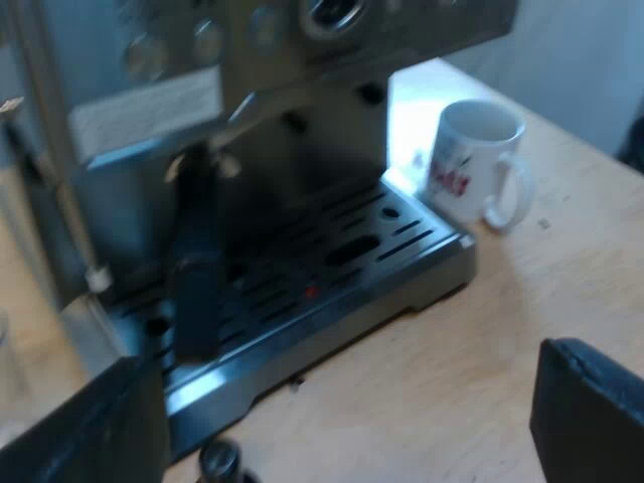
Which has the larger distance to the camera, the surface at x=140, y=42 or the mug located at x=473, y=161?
The mug located at x=473, y=161
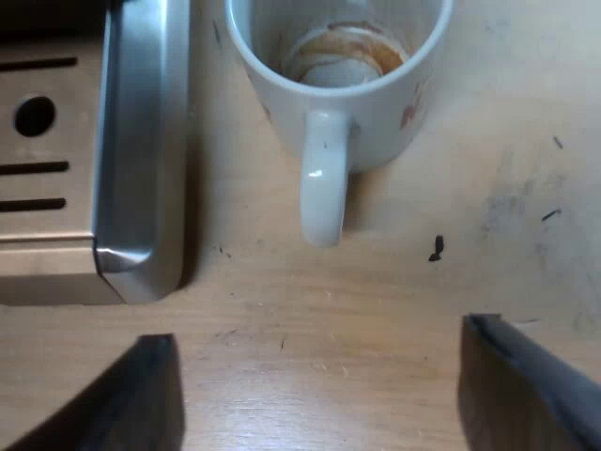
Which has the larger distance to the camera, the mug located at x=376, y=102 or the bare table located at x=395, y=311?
The bare table
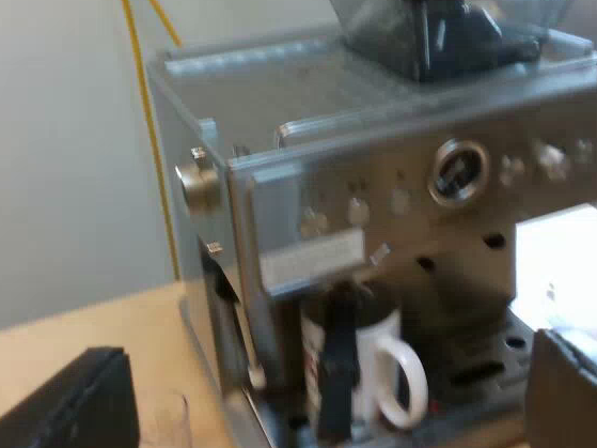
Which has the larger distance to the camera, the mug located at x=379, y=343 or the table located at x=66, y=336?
The table
